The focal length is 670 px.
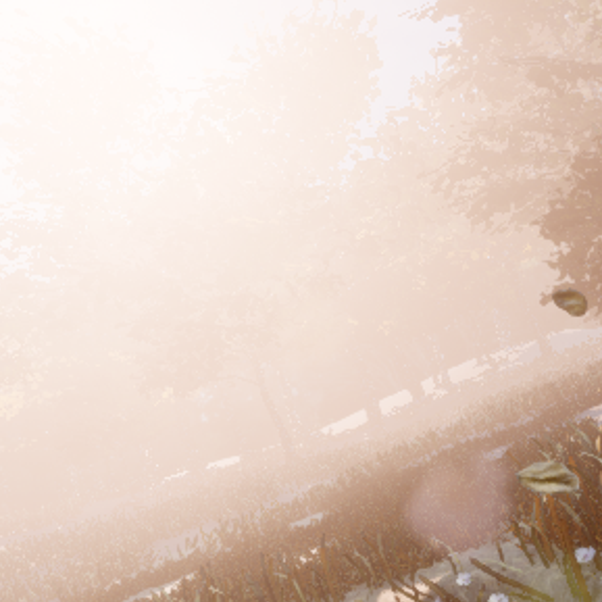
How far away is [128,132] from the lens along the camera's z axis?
60408 mm

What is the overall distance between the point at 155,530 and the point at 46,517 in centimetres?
1967

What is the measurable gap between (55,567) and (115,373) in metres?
24.8

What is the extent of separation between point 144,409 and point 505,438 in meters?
49.0

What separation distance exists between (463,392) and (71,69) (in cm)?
4615

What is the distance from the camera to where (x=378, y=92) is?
63.4 metres

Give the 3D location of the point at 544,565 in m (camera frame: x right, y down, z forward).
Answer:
(3.07, 3.32, 7.70)

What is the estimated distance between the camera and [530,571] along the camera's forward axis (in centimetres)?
804

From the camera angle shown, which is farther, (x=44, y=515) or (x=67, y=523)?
(x=44, y=515)

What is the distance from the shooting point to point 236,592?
12836 millimetres

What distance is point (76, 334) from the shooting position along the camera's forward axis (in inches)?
2354

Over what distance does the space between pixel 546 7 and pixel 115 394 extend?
148ft

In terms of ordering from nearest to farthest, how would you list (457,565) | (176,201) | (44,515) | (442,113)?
1. (457,565)
2. (176,201)
3. (44,515)
4. (442,113)

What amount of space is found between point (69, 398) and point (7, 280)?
10871 mm

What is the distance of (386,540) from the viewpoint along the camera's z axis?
12493mm

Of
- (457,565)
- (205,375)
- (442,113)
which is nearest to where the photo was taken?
(457,565)

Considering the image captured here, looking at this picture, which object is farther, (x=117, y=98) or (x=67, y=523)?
(x=117, y=98)

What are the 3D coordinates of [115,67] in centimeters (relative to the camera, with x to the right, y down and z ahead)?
(-1498, -1879, 6167)

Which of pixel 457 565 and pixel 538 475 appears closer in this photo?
pixel 538 475

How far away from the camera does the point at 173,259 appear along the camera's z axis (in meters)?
53.2

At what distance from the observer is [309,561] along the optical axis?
46.0 feet

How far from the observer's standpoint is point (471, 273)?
241 ft

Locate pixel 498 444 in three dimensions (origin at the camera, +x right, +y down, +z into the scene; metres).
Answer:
(7.09, 5.15, 22.64)
